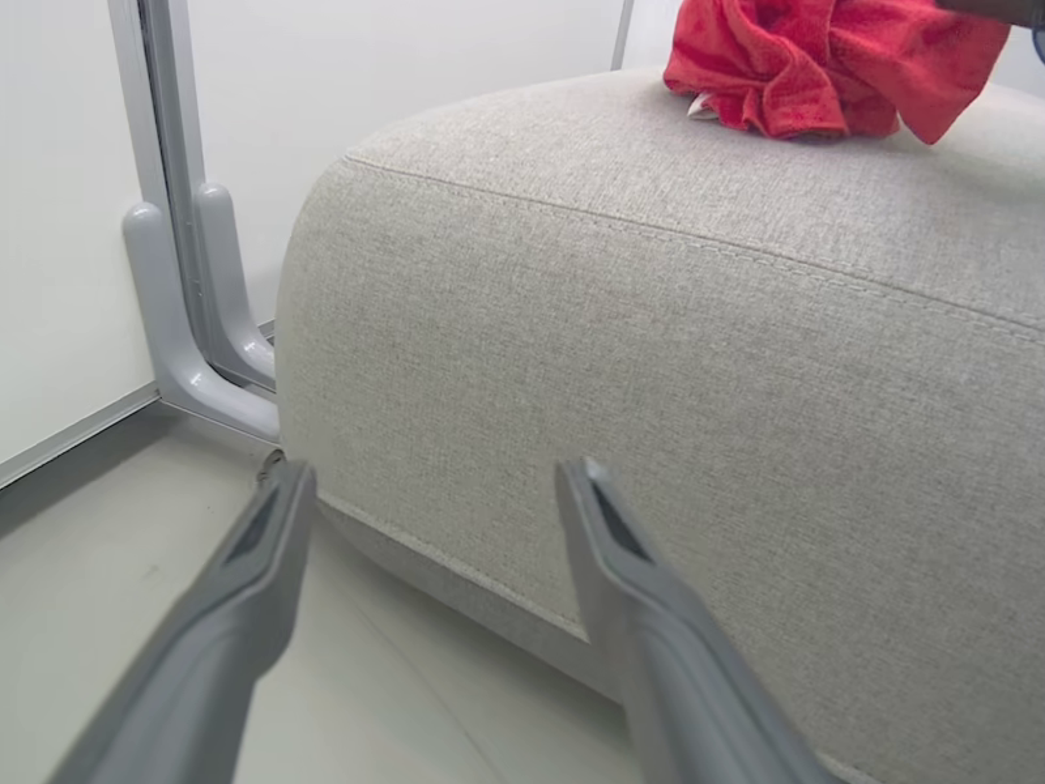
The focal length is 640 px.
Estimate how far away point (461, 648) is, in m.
0.486
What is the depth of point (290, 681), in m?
0.453
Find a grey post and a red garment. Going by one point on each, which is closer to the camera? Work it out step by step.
Grey post: pixel (188, 239), depth ≈ 59.7 cm
Red garment: pixel (820, 45), depth ≈ 29.9 cm
Compare the depths: 29.9 < 59.7
Closer to the camera: red garment
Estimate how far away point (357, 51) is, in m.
0.691
